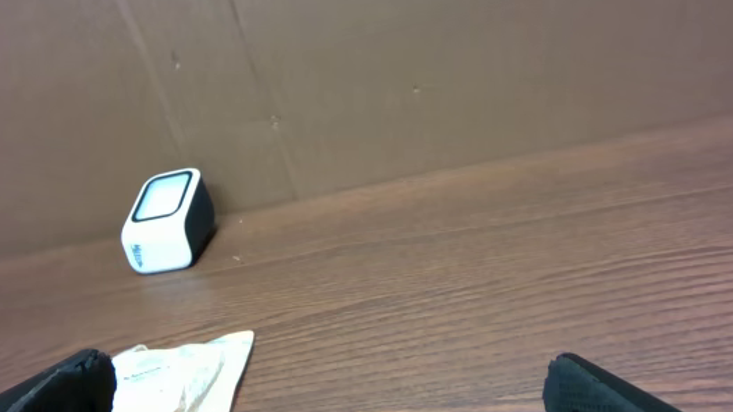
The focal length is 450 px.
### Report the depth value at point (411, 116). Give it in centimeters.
59.3

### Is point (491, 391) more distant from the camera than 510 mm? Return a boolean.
False

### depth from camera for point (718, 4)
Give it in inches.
20.6

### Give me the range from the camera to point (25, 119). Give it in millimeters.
627

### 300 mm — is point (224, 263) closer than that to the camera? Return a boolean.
False

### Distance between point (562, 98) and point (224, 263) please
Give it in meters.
0.460

